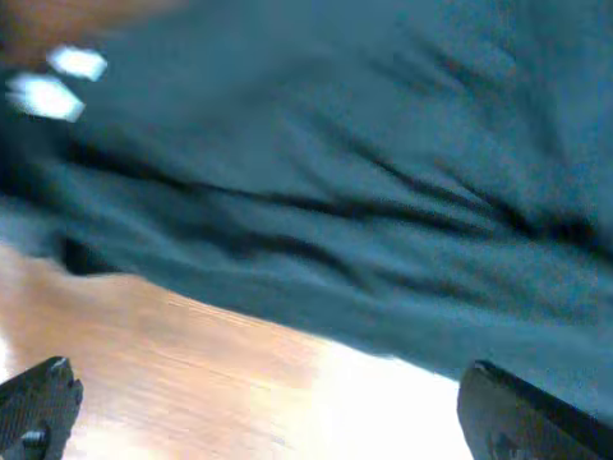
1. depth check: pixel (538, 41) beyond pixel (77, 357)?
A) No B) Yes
A)
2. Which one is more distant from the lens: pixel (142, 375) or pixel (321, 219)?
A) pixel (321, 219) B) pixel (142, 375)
B)
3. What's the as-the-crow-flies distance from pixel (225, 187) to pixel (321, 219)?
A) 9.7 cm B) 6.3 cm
B)
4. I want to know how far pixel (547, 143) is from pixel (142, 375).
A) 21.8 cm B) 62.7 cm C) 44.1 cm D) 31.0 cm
D)
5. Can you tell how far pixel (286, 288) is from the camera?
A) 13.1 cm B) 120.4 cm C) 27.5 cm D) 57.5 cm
C)
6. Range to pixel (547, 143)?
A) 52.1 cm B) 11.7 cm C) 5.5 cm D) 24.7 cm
D)
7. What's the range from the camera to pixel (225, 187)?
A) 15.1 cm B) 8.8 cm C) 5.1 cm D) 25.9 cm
D)
